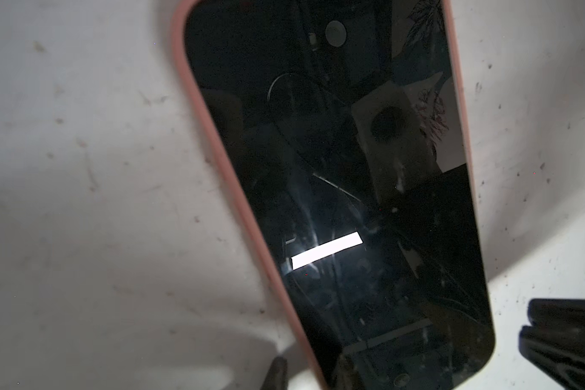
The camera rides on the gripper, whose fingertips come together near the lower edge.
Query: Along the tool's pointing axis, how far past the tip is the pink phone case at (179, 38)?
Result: 12mm
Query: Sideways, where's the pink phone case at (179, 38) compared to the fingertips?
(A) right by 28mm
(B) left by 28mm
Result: B
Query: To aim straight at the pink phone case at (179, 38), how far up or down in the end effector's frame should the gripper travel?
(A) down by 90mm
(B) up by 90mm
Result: B
